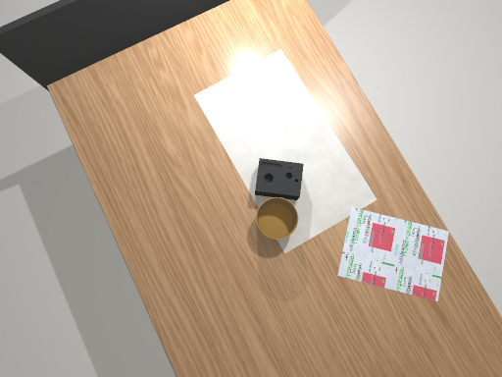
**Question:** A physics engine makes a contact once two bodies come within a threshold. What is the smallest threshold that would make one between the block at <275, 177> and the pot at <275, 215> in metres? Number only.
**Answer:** 0.01

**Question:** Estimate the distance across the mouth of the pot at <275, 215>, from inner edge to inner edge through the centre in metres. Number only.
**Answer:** 0.11

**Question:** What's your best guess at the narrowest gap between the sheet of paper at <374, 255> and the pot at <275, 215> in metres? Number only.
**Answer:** 0.16

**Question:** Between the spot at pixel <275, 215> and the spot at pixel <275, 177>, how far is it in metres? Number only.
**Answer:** 0.12

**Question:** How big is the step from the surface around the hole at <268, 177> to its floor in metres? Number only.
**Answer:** 0.02

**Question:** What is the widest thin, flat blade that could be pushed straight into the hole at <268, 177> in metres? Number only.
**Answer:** 0.03

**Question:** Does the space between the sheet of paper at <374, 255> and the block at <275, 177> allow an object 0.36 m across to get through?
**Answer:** no

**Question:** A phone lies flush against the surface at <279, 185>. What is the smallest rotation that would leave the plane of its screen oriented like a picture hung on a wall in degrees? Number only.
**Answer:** 90

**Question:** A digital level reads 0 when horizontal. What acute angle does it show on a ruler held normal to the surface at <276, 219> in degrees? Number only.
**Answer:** 90

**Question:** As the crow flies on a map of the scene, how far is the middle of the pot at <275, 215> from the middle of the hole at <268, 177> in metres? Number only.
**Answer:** 0.12

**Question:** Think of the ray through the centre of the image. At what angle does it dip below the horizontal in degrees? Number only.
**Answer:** 80

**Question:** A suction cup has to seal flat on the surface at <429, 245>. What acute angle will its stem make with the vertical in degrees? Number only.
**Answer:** 0

